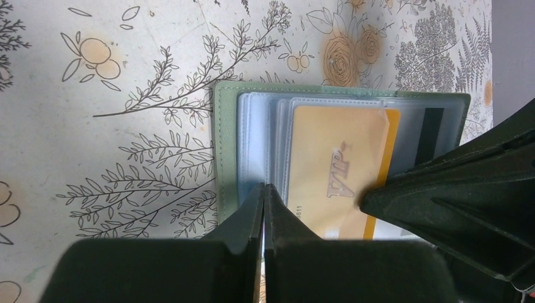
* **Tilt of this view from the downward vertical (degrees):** 38
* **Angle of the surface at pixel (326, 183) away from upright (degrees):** 58
